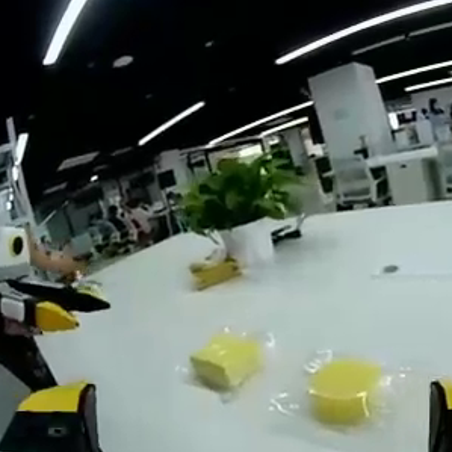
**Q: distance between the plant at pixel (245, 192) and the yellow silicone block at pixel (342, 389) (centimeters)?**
67.2 centimeters

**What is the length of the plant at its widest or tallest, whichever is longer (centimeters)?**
35.5 centimeters

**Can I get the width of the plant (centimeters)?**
18.6 centimeters

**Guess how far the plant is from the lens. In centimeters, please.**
89.2 centimeters

